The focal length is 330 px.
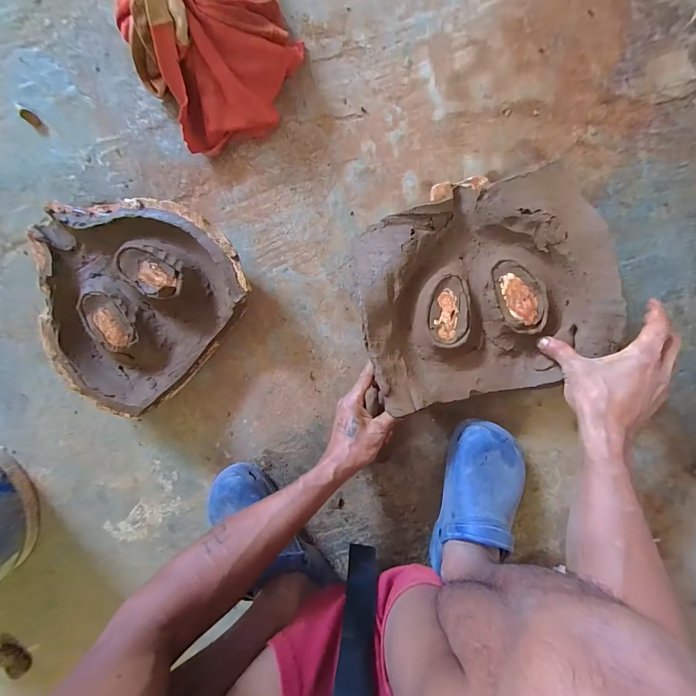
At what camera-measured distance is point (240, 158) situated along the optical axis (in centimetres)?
45.3

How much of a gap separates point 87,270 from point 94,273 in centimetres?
1.1

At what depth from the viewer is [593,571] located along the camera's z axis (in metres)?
0.313

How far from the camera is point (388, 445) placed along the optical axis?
0.516m

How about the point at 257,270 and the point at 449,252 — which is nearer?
the point at 449,252

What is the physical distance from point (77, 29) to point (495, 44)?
53.1cm

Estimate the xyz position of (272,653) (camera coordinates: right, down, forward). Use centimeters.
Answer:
(-7.9, 31.8, 34.5)

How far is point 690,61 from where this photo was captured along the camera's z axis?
427 millimetres

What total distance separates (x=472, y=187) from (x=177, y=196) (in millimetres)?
396

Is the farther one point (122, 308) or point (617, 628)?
point (122, 308)

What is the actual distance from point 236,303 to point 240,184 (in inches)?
6.90

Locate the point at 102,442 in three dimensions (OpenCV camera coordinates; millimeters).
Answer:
(-381, 146, 515)

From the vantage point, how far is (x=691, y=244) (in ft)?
1.513

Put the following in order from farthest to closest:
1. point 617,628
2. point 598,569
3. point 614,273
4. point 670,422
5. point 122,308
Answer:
point 670,422, point 122,308, point 614,273, point 598,569, point 617,628

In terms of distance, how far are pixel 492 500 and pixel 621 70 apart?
58.8 cm

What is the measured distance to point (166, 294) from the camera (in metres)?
0.417

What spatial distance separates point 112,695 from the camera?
8.96 inches

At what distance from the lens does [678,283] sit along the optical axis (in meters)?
0.468

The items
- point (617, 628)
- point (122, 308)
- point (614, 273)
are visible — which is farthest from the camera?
point (122, 308)

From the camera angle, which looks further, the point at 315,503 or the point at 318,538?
the point at 318,538

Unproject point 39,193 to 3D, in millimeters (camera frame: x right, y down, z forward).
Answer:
(-428, -215, 461)

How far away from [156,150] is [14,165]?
0.655 feet

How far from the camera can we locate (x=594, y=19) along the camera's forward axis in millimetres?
422
